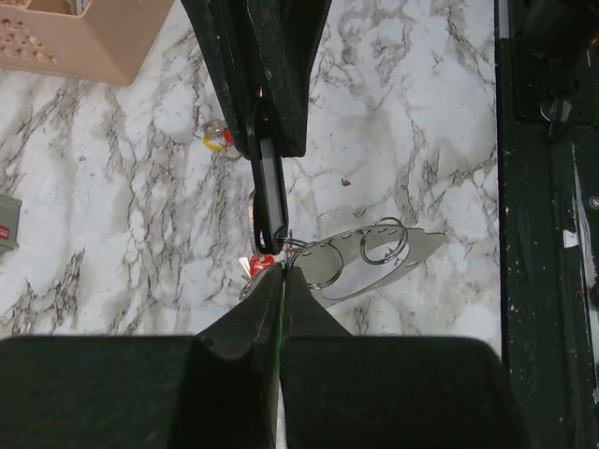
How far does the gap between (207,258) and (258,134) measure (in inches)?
9.46

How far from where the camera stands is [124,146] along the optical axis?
38.2 centimetres

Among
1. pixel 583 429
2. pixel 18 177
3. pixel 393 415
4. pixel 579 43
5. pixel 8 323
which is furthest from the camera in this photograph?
pixel 18 177

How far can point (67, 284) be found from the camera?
0.332 metres

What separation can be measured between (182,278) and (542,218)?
1.057 feet

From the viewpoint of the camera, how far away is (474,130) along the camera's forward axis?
0.357 m

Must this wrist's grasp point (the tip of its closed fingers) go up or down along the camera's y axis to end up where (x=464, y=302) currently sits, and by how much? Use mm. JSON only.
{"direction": "down", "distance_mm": 42}

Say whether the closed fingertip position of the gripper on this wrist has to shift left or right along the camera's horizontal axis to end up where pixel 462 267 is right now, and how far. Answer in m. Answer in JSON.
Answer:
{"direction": "right", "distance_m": 0.143}

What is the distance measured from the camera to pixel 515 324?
0.291 meters

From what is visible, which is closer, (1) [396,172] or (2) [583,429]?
(2) [583,429]

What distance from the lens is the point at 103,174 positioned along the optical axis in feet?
1.219

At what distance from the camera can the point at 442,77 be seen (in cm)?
38.3

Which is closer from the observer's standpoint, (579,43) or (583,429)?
(583,429)

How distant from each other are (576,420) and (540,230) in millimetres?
148

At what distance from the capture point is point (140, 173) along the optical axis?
36.9 centimetres

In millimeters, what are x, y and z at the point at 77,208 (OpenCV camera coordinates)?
(-223, -21, 360)

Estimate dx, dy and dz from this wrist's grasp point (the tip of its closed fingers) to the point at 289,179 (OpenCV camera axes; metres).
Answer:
(-0.006, -0.067, 0.204)

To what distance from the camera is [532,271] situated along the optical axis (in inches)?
11.99

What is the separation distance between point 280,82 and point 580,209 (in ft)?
1.085

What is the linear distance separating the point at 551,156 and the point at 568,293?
0.129 m

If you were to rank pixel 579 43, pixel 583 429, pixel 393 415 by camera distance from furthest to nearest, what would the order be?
pixel 579 43, pixel 583 429, pixel 393 415

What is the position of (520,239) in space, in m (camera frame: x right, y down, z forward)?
(0.189, 0.009, 0.315)

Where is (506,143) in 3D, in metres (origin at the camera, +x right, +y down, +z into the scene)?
(0.196, -0.082, 0.349)

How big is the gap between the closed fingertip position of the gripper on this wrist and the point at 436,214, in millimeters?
223

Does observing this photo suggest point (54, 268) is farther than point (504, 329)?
Yes

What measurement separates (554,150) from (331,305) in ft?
0.840

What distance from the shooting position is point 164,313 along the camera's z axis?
31.6 cm
